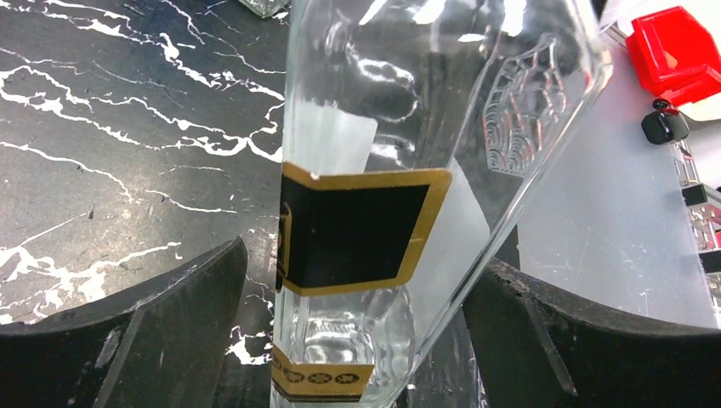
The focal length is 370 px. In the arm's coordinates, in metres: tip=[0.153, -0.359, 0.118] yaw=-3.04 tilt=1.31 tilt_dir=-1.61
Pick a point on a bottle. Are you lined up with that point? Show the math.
Bottle: pixel (441, 88)
Spot straight below the gripper: (348, 251)
Error right in the picture ≈ -0.026 m (measured parallel to the ground, though from here the point appears right of the landing spot)
Error up in the picture ≈ 0.006 m
Picture right, in the arm's axes = (cos(yaw), sin(yaw)) = (cos(-3.04), sin(-3.04)) = (-0.995, -0.101)
Picture up, in the arm's axes = (-sin(yaw), cos(yaw)) = (0.101, -0.995)
Move = error right · picture right + error up · picture up = -0.026 · (-0.995, -0.101) + 0.006 · (0.101, -0.995) = (0.026, -0.003) m
New position = tip + move = (0.153, -0.359) + (0.026, -0.003) = (0.179, -0.362) m
Length of the move = √(0.026² + (-0.003)²) = 0.026 m
Lined up (within 0.02 m)? 0.026 ≥ 0.02, so no
